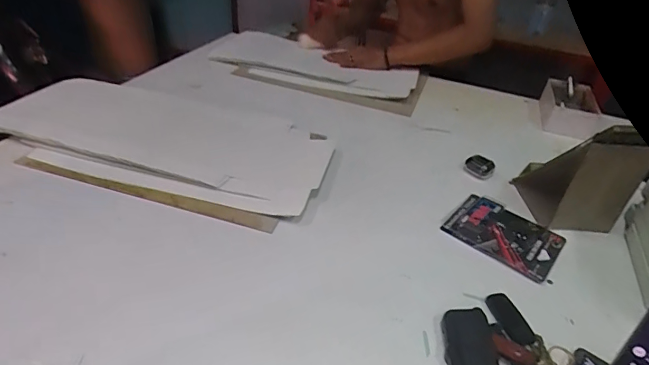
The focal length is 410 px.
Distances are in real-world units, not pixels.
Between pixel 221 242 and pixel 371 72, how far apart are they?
68.7 centimetres

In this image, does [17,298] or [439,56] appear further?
[439,56]

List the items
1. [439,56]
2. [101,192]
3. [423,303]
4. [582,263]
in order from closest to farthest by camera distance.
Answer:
[423,303], [582,263], [101,192], [439,56]

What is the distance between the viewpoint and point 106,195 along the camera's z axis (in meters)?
0.649

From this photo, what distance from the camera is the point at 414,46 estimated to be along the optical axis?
40.21 inches

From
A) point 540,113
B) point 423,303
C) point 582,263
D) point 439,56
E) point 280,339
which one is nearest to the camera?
point 280,339

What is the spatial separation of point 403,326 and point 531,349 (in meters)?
0.141

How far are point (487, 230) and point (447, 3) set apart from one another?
61.5 centimetres

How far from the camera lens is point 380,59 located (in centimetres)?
105.8

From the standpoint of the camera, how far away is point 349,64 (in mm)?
1083

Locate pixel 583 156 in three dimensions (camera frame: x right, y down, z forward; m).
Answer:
(0.352, -0.035, 0.560)

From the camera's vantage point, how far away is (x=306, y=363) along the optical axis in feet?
1.437

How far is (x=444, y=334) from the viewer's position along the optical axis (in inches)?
18.46

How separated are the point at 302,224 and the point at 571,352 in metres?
0.367

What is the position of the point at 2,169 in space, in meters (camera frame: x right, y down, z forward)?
(-0.543, -0.022, 0.695)

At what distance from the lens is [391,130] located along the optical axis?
2.767 ft

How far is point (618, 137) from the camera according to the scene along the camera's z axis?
52.6 centimetres

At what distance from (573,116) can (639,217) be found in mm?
324

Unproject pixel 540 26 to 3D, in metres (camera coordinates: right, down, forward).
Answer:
(0.758, -0.549, 1.445)

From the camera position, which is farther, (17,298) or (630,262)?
(630,262)

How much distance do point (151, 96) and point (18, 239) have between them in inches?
15.39

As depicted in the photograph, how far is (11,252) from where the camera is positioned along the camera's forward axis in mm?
558

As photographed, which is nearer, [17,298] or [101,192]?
[17,298]
